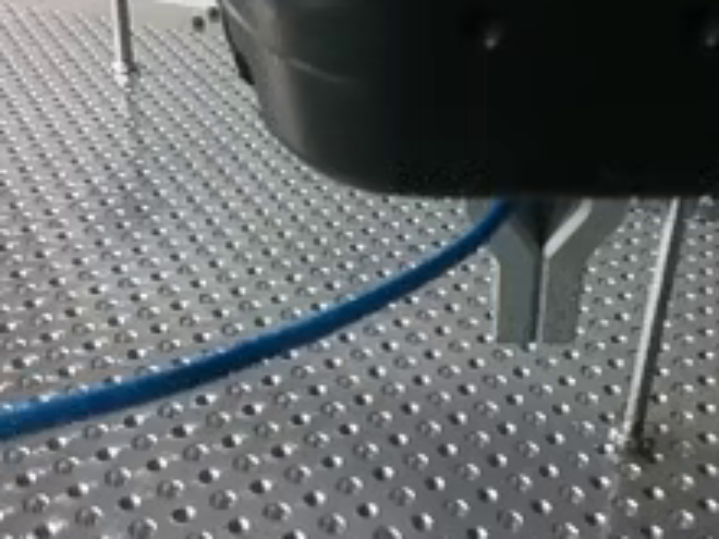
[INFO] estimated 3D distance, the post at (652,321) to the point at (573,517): 7.7 cm
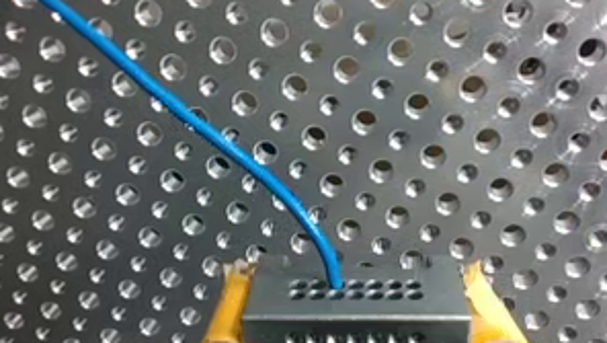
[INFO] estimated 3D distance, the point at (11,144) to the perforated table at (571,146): 21.3 cm
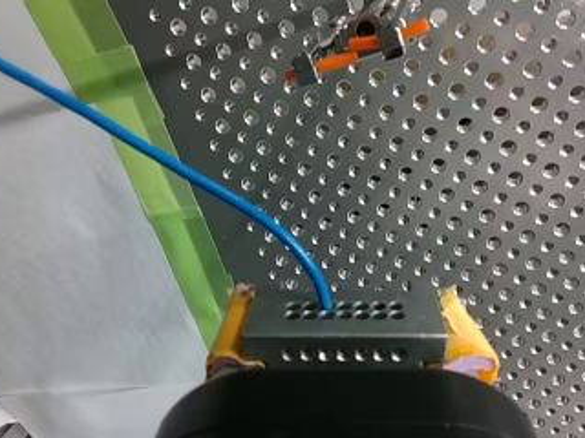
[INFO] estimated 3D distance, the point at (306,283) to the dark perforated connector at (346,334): 28.1 cm
